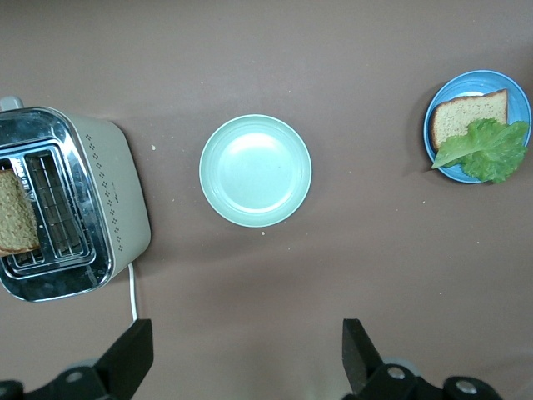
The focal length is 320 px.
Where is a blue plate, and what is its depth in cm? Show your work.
Location: (256, 160)
Edges: (199, 171), (311, 171)
Span in the image = 311 - 199 = 112 px
Real span: about 19.8 cm
Distance = focal length * real span / span in the image = 320 * 19.8 / 112 = 56.6 cm
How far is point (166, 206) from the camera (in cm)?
59.8
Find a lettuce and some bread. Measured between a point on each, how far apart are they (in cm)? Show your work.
Lettuce: at (489, 153), depth: about 56.8 cm
Bread: at (452, 116), depth: about 57.7 cm
Difference in the image plane: about 9.1 cm
Depth difference = 57.7 - 56.8 = 0.9 cm
Total distance = sqrt(difference in the image plane^2 + depth difference^2) = sqrt(9.1^2 + 0.9^2) = 9.1 cm
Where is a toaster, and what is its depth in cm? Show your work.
Location: (71, 160)
Edges: (75, 115), (75, 294)
Span in the image = 294 - 115 = 179 px
Real span: about 23.9 cm
Distance = focal length * real span / span in the image = 320 * 23.9 / 179 = 42.7 cm
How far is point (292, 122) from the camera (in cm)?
58.5
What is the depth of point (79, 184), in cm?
40.7
